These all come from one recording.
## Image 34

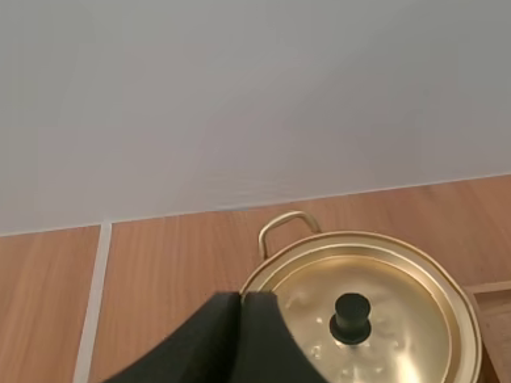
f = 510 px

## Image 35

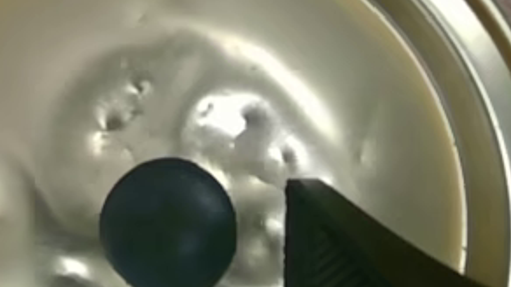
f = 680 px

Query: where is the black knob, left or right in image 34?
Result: right
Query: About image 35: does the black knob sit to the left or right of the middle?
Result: left
